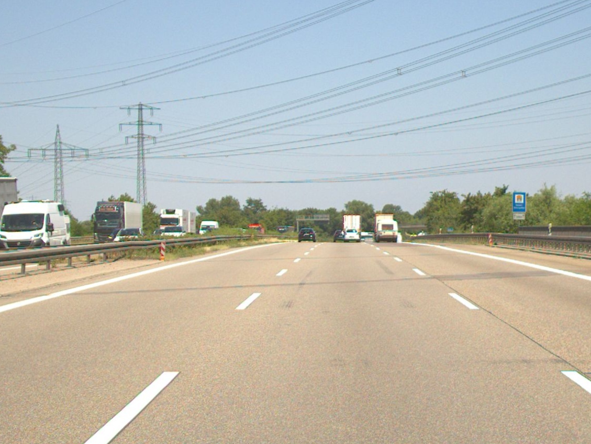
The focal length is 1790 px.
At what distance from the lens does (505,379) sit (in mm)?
16796

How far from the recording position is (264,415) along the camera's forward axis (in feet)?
45.4

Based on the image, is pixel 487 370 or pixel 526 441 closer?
pixel 526 441

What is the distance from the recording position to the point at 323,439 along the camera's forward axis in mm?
12352

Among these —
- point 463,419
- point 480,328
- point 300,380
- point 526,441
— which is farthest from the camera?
point 480,328

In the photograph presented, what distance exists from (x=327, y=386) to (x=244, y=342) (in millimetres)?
5639

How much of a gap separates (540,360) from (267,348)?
344 cm

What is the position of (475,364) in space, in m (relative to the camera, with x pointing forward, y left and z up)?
(18.29, -1.83, -1.45)

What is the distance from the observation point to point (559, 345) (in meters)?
20.7

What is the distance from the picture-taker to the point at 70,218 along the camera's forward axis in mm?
75916

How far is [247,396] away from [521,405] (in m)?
2.35

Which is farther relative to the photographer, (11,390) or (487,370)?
(487,370)

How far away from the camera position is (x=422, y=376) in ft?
56.0

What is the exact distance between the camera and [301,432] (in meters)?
12.8

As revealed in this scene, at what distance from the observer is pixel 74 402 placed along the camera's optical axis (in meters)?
14.7

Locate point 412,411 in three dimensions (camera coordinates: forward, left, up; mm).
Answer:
(14268, -930, -1497)

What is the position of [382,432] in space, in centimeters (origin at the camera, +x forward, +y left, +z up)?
(1295, -63, -151)

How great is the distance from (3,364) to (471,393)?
5522 millimetres

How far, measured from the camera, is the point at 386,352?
65.6 feet

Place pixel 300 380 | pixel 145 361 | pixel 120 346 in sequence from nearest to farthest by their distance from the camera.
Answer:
pixel 300 380 → pixel 145 361 → pixel 120 346

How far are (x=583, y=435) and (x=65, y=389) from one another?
5158mm

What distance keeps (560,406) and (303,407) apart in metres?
2.09

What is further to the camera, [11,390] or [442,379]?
[442,379]
